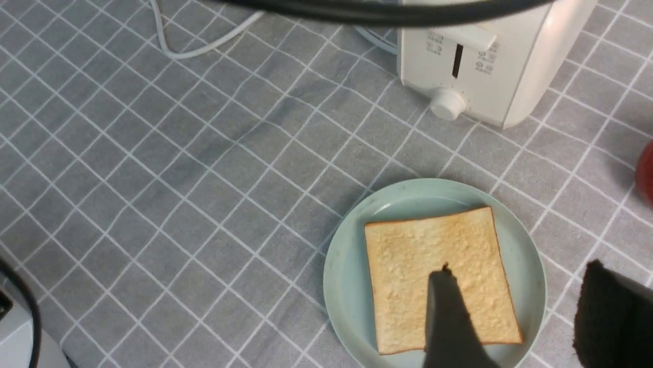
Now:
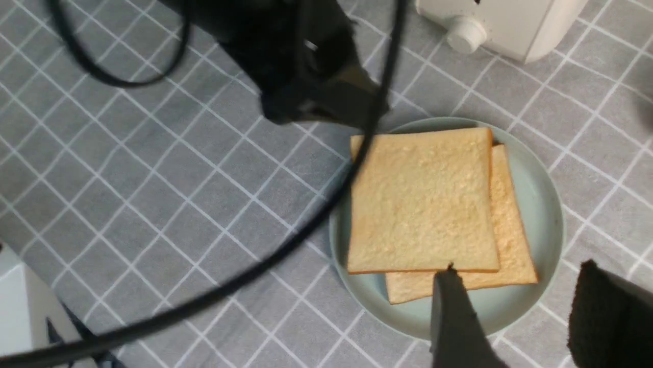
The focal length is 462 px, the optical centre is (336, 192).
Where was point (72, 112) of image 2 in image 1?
[82, 174]
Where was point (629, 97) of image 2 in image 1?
[602, 158]
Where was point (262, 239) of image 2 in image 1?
[265, 295]
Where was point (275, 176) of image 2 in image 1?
[276, 233]
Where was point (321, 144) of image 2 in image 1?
[318, 202]
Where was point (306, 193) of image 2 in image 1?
[306, 249]
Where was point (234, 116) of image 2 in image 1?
[237, 177]
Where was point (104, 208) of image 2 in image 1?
[112, 266]
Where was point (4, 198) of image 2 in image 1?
[15, 256]
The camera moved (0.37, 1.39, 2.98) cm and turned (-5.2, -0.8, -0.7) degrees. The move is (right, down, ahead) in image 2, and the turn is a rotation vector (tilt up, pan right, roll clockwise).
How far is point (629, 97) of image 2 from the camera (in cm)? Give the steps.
In image 1: (602, 158)
Lens distortion: small
Corrected for the turn = (602, 158) rotated by (5.2, 0.8, 0.7) degrees = (614, 118)
Parallax in y = 118 - 97 = 21 px
Pixels from centre = 118 - 192 = -74 px
Depth = (focal length * move down - pixels from centre * move ahead) / parallax = (462 * 1.39 - (-74) * 2.98) / 21 = (642.18 - (-220.52)) / 21 = 862.7 / 21 = 41.1 cm
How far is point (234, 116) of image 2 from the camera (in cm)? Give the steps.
In image 1: (237, 177)
Lens distortion: small
Corrected for the turn = (237, 177) rotated by (5.2, 0.8, 0.7) degrees = (243, 134)
Parallax in y = 134 - 116 = 18 px
Pixels from centre = 134 - 192 = -58 px
Depth = (focal length * move down - pixels from centre * move ahead) / parallax = (462 * 1.39 - (-58) * 2.98) / 18 = (642.18 - (-172.84)) / 18 = 815.02 / 18 = 45.3 cm
